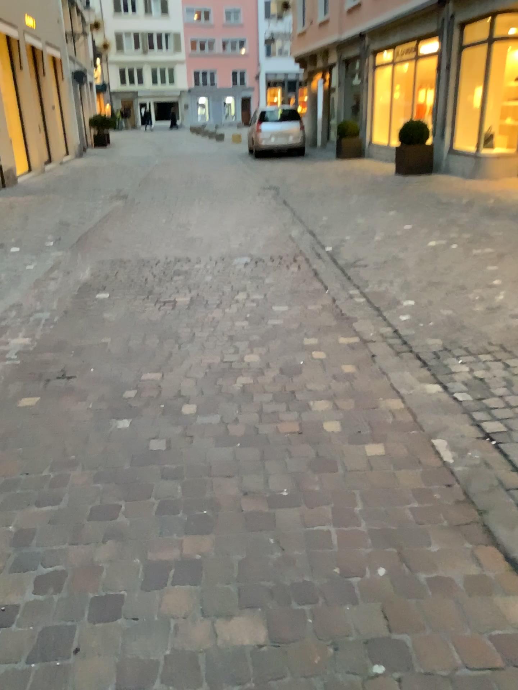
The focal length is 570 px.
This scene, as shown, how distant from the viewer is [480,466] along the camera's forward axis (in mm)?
2209

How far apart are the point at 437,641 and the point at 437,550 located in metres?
0.35

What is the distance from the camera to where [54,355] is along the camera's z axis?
11.3 feet

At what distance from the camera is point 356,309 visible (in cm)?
410

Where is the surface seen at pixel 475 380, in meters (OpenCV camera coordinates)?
(1.12, 0.22, 2.92)

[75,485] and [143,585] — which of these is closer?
[143,585]

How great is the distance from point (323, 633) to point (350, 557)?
0.29 m

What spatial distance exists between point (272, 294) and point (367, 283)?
2.75 feet

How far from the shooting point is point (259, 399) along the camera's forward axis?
279 cm

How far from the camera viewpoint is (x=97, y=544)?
184 centimetres

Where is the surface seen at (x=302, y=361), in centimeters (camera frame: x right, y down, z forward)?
(25, 14, 324)

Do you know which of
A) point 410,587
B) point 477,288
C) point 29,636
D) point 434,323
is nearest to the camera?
point 29,636

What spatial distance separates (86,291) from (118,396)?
84.3 inches

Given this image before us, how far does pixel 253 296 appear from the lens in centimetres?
446

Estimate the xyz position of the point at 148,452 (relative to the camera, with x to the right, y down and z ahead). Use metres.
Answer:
(-0.45, 0.48, 2.36)

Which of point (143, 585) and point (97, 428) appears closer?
point (143, 585)

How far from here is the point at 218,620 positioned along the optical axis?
1530mm

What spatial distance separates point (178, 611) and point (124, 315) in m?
2.81

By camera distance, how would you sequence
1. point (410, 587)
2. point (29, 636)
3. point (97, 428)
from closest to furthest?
1. point (29, 636)
2. point (410, 587)
3. point (97, 428)

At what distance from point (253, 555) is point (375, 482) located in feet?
1.96

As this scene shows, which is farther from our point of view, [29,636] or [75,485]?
[75,485]

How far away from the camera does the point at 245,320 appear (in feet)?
12.9

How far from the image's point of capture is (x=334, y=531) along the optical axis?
1871 mm
